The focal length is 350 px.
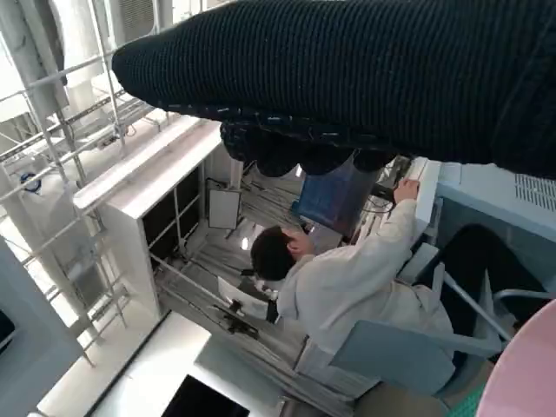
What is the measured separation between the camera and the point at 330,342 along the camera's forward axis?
1.082m

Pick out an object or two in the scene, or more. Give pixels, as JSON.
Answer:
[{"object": "person", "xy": [347, 287]}]
